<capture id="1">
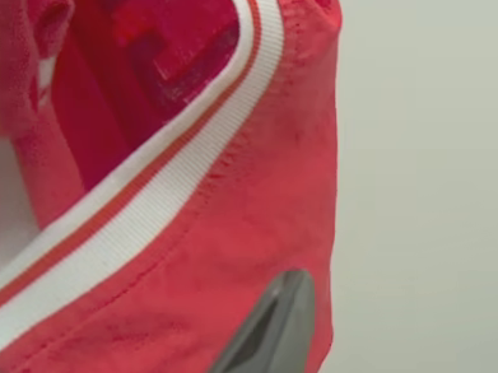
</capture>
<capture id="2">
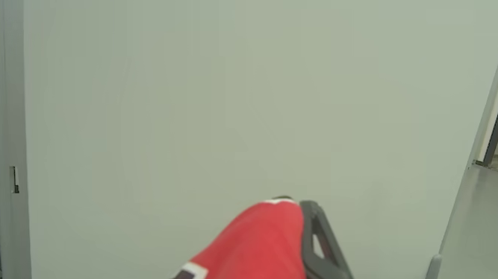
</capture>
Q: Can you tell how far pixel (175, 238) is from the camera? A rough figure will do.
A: Pixel (175, 238) lies at roughly 59cm from the camera.
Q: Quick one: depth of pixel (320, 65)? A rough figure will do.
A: Pixel (320, 65) sits 63cm from the camera.
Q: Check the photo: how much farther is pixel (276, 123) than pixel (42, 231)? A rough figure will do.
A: With pixel (42, 231) set to zero depth, pixel (276, 123) sits at 12cm.
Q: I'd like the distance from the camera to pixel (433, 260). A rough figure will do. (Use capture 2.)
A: In camera coordinates, pixel (433, 260) has a depth of 95cm.
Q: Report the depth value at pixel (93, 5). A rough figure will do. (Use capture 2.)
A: Pixel (93, 5) appears at a camera distance of 47cm.
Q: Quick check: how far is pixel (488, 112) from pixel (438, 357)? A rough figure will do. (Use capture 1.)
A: The estimated distance from pixel (438, 357) to pixel (488, 112) is 33cm.
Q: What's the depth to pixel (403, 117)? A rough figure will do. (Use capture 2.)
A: Pixel (403, 117) appears at a camera distance of 76cm.
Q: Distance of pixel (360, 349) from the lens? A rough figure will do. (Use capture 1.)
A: From the look of it, pixel (360, 349) is 81cm from the camera.
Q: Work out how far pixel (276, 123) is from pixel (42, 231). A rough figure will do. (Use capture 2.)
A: The Euclidean distance from pixel (276, 123) to pixel (42, 231) measures 38cm.
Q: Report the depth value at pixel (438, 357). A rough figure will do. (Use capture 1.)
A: The camera sees pixel (438, 357) at a depth of 78cm.
